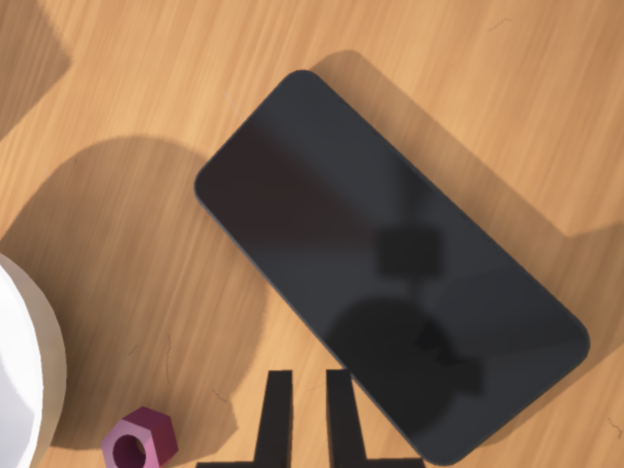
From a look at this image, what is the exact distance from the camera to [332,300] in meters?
0.141

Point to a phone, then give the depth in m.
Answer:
(387,271), 0.136 m

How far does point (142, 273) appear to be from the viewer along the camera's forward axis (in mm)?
172

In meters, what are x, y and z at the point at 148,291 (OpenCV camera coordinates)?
(-0.075, 0.027, 0.170)

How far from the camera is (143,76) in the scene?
0.177 meters

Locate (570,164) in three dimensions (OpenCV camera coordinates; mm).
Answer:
(92, -25, 131)

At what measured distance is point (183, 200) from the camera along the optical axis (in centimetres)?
16.8

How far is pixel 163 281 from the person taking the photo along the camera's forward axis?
0.553 feet

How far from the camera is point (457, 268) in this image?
13.1 cm

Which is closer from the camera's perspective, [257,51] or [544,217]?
[544,217]

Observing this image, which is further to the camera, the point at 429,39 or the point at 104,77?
the point at 104,77

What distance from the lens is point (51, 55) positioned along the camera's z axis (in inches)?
7.52

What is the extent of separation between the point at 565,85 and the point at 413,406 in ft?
0.418

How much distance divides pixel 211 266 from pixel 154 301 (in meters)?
0.033

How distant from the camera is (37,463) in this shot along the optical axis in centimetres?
14.4

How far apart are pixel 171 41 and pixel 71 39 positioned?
59mm

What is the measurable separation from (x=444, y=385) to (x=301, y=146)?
0.103m

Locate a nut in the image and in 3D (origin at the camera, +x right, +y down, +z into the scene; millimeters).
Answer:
[151,435], at (-66, 83, 151)
